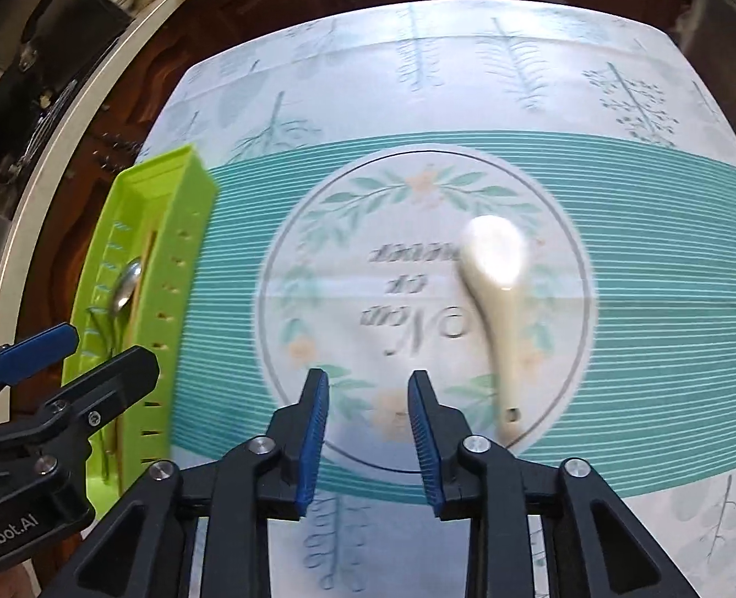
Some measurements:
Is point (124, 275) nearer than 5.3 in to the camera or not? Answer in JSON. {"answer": false}
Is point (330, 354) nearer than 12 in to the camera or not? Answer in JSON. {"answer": true}
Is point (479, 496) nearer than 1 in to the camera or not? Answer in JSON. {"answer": false}
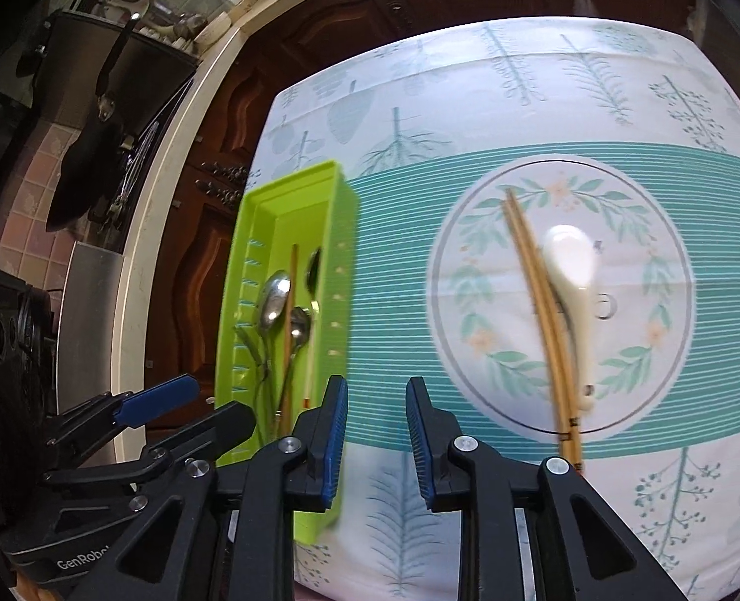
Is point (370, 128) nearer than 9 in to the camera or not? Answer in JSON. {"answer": false}
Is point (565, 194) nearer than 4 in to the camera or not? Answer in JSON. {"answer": false}
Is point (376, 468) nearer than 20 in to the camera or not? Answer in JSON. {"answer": true}
